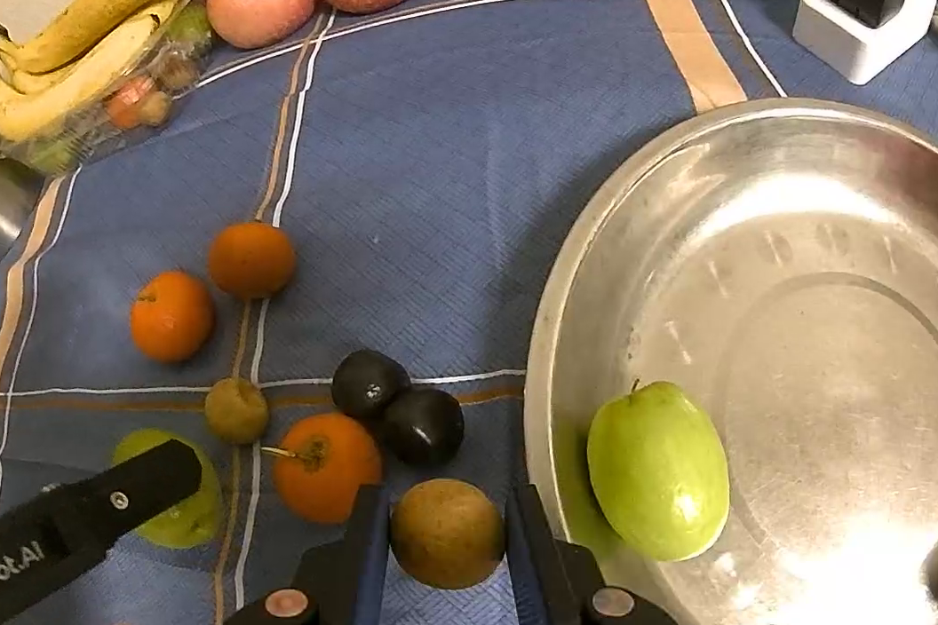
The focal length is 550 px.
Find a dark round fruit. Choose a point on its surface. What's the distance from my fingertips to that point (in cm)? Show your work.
Where the fingertips would meet: at (445, 510), depth ≈ 12.9 cm
Dark round fruit: at (371, 378), depth ≈ 18.1 cm
Forward = object depth - fingertip depth = 18.1 - 12.9 = 5.2 cm
Right of the fingertips ≈ -2.4 cm
Down from the fingertips ≈ -3.1 cm
Straight-line distance = √(forward² + right² + down²) = √(5.2² + (-2.4)² + (-3.1)²) = 6.5 cm
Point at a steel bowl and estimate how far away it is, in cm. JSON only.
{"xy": [879, 342], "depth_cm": 15.3}
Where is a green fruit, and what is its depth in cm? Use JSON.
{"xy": [657, 466], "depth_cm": 13.3}
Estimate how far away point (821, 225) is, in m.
0.171
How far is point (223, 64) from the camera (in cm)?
31.3
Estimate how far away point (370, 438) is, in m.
0.178
